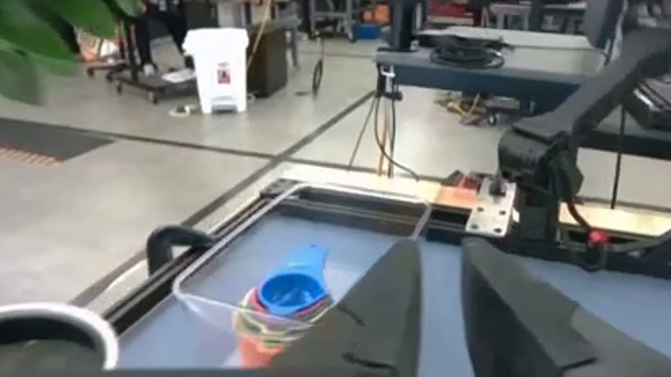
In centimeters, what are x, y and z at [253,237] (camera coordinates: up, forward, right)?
(-6.1, 68.2, -10.0)

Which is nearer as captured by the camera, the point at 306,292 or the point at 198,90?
the point at 306,292

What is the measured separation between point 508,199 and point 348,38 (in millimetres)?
5232

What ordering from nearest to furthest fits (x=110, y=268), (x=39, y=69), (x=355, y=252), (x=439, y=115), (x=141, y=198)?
(x=39, y=69) < (x=355, y=252) < (x=110, y=268) < (x=141, y=198) < (x=439, y=115)

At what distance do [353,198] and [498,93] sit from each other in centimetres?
41.7

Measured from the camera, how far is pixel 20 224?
8.304 feet

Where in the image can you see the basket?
(219, 297)

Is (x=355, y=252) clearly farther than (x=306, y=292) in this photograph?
Yes

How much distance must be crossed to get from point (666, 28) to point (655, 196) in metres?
2.331

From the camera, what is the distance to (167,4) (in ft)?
14.653

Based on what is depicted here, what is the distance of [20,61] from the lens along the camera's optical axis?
23.7 cm

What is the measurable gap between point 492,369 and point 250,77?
177.38 inches

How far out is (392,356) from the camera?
61mm

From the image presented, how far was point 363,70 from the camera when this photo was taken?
5.126 meters

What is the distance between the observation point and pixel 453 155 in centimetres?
310.6

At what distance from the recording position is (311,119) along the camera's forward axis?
12.774 feet

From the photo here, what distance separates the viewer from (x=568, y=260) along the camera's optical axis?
607mm

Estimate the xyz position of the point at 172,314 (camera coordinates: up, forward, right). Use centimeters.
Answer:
(-12.5, 55.1, -16.0)
